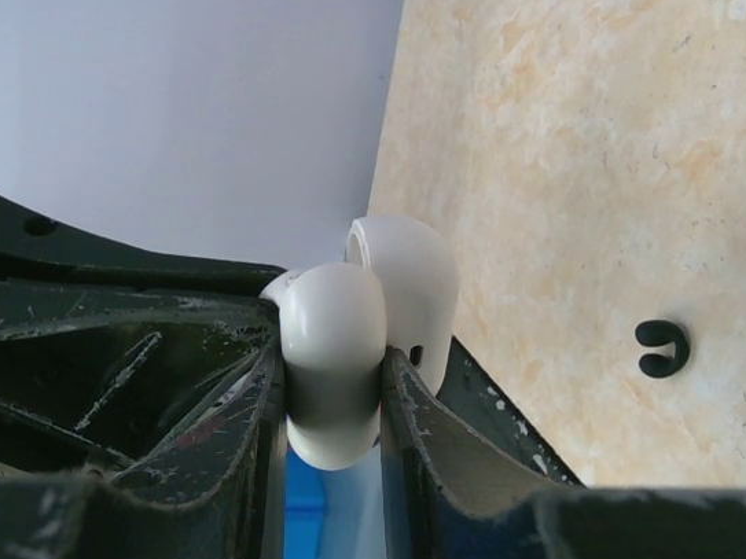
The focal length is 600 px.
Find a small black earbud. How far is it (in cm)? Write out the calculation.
Pixel: (657, 333)
Endpoints: (659, 320), (667, 376)
Apparent size = sqrt((667 - 659)^2 + (376 - 320)^2) = 57 px
Real size: about 2.5 cm
Depth = focal length * real size / apparent size = 600 * 2.5 / 57 = 26.3 cm
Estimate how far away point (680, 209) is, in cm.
27.4
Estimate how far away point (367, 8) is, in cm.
77.5
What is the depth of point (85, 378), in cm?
17.0
